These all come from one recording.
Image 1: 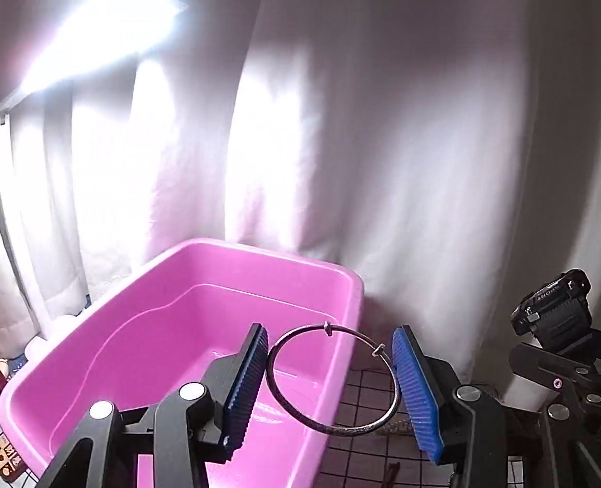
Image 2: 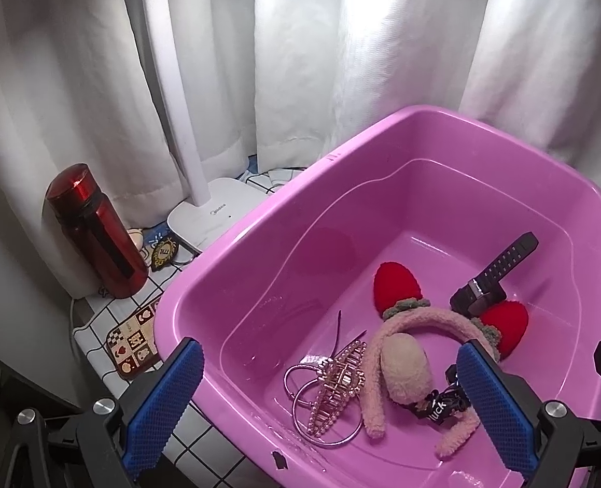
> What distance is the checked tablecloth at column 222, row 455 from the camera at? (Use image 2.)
0.260 meters
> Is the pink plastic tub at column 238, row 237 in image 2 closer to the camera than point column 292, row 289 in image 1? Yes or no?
yes
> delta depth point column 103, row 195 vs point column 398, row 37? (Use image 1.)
0.154 meters
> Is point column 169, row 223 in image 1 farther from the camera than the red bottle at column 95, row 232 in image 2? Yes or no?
yes
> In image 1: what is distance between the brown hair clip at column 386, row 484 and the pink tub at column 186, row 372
0.320 meters
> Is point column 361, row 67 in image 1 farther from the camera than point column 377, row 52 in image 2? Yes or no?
yes
